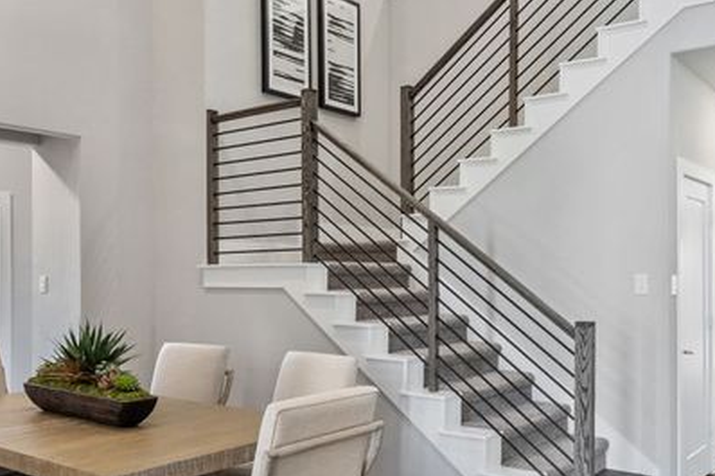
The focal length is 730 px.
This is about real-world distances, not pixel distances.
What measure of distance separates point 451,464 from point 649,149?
2.15 metres

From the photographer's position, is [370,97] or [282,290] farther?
[370,97]

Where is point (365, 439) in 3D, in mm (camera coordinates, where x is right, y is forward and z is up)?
(35, 2516, -707)

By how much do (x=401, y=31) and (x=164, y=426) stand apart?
4576 millimetres

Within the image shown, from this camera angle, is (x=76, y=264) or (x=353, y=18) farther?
(x=353, y=18)

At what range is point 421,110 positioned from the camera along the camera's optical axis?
604cm

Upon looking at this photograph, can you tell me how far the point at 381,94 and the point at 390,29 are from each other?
0.60 m

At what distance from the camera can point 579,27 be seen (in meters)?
5.39

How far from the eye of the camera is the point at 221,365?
389cm

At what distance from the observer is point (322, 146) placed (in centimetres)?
537

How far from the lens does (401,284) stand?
204 inches

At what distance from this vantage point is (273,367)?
14.8 feet

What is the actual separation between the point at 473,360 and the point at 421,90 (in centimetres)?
236

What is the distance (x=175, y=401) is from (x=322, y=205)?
2.54 metres

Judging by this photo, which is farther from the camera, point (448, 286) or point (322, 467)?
point (448, 286)

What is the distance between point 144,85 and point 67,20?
0.64 m

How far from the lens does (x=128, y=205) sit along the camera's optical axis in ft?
17.1

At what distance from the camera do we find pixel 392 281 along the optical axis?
5129 mm

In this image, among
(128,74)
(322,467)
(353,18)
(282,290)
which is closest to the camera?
(322,467)

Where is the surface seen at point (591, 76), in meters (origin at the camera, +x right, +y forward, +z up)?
(1.46, 4.46, 0.99)

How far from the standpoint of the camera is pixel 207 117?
16.5 feet

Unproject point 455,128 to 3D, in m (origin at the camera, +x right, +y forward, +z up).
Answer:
(0.80, 5.81, 0.86)

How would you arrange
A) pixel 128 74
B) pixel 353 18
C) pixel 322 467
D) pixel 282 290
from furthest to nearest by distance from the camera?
pixel 353 18 → pixel 128 74 → pixel 282 290 → pixel 322 467
